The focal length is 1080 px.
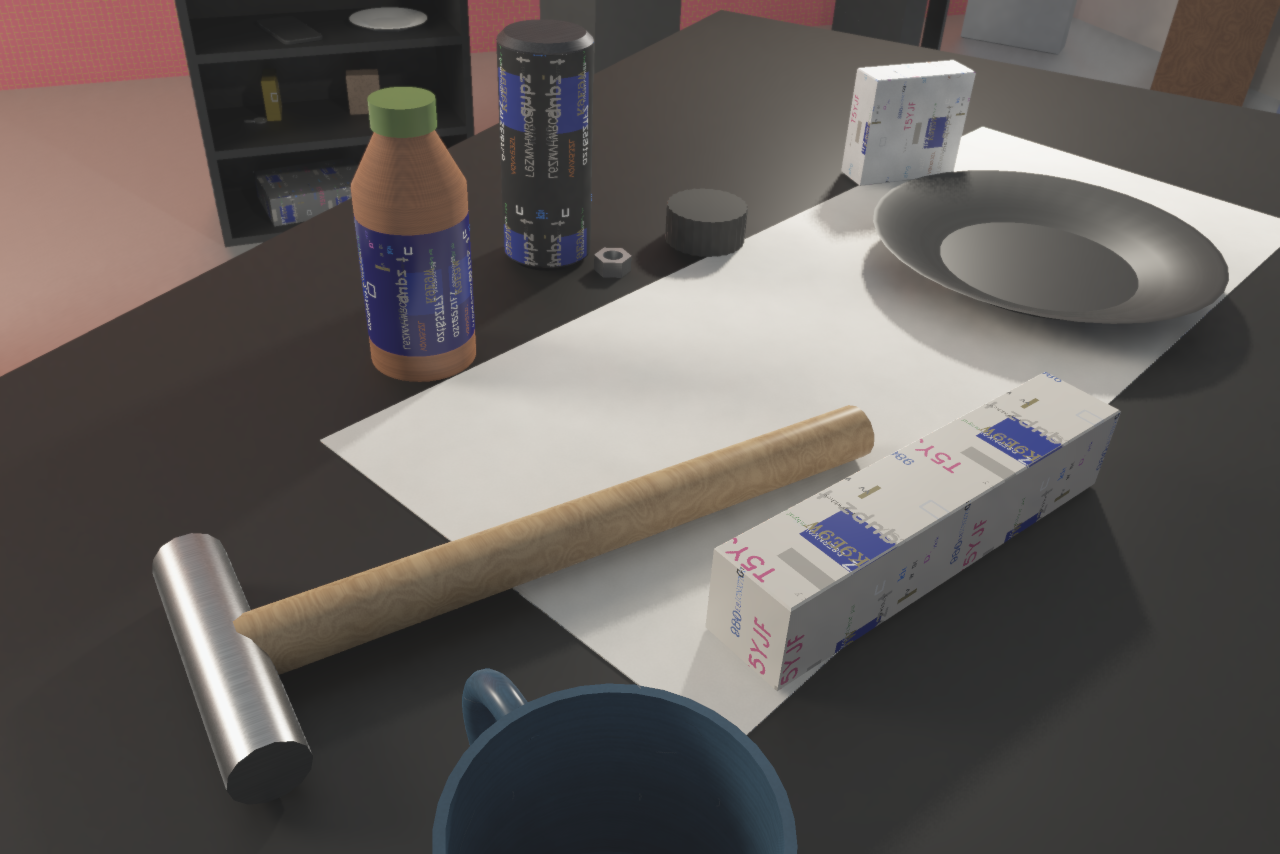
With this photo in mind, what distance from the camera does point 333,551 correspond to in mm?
442

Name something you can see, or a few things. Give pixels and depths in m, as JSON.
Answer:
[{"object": "nut", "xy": [612, 262], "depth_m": 0.638}, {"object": "box", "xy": [902, 526], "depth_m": 0.404}]

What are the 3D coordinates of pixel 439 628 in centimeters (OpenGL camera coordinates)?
(-7.6, -7.7, -41.0)

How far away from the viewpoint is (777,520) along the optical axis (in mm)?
404

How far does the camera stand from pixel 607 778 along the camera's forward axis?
31.2 cm

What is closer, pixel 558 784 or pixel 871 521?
pixel 558 784

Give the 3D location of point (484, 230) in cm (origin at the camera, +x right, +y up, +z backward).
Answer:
(-9.9, 12.5, -68.8)

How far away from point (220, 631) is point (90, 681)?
0.189 ft

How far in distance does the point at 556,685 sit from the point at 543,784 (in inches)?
3.39

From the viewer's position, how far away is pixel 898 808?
354 millimetres

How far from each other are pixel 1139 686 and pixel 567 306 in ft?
1.154

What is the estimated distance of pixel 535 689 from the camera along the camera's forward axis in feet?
1.274

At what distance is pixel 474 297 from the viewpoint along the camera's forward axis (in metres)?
0.618

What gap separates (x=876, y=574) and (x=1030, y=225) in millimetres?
411

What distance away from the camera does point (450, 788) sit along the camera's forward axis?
10.38 inches

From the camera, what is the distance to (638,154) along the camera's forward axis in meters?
0.802

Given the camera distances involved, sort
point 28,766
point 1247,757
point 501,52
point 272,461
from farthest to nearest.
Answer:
1. point 501,52
2. point 272,461
3. point 1247,757
4. point 28,766

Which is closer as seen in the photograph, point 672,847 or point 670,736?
point 670,736
